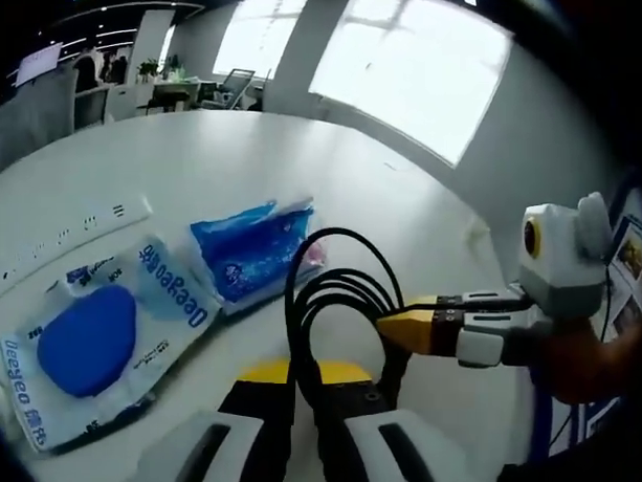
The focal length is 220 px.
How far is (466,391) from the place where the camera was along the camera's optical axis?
0.183 metres

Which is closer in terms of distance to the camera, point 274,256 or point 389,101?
point 274,256

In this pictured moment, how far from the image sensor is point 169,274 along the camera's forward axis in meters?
0.157

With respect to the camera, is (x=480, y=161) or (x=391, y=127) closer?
(x=480, y=161)

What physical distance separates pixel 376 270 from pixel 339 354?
0.132 m

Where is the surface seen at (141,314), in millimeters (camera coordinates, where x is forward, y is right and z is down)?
(130, -146, 58)

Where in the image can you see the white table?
[199,157]

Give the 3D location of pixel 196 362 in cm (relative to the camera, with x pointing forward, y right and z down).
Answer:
(13.1, -9.4, 9.0)

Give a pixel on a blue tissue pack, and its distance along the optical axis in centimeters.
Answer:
[251,257], 19.4 centimeters

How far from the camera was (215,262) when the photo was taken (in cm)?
17.3

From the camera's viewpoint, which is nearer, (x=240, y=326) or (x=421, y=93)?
(x=240, y=326)

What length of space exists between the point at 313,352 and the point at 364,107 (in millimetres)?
2301

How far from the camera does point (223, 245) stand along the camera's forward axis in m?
0.180

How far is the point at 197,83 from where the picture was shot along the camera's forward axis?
1960mm

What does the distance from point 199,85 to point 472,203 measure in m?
3.245

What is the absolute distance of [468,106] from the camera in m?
1.287

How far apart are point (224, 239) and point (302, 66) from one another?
2764 mm

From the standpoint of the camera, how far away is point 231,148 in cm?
42.1

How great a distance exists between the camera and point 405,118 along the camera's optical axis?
5.619 feet

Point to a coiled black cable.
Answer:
[340,288]
